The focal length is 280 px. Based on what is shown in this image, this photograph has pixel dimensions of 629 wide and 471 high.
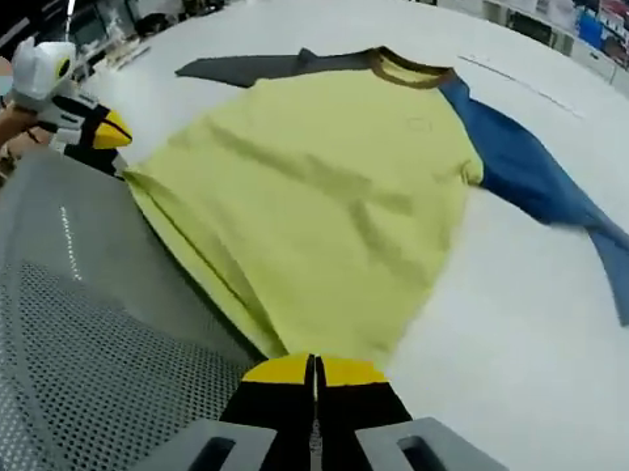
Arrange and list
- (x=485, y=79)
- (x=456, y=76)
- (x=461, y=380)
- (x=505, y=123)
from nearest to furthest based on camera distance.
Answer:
1. (x=461, y=380)
2. (x=505, y=123)
3. (x=456, y=76)
4. (x=485, y=79)

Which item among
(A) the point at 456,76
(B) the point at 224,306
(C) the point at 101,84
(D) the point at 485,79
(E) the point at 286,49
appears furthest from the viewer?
(C) the point at 101,84

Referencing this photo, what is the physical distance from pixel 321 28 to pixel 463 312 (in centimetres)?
70.4

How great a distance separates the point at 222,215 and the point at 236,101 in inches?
8.28

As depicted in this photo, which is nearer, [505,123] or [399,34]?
[505,123]

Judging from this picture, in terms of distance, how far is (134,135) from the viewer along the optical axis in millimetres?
379

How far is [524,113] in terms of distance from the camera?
299 millimetres

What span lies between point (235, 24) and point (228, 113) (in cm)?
72.4

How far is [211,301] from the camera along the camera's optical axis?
0.682 ft

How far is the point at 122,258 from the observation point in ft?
0.761

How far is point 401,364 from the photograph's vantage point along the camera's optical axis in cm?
16.2

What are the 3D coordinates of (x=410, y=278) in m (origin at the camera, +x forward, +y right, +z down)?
(0.189, 0.069, 0.031)

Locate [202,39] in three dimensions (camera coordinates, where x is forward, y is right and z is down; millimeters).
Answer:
(687, -368, -640)

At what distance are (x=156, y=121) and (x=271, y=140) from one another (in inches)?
10.22

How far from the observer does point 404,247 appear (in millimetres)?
202

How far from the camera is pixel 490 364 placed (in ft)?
0.490

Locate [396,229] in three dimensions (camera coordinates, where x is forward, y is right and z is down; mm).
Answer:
(211, 64, -5)

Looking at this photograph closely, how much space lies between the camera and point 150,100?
1.498ft

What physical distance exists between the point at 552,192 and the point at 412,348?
8.64 inches

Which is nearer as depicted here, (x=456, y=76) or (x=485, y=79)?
(x=456, y=76)

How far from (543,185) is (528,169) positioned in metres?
0.025

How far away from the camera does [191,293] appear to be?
21.3 centimetres

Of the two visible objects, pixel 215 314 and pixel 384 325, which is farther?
pixel 215 314
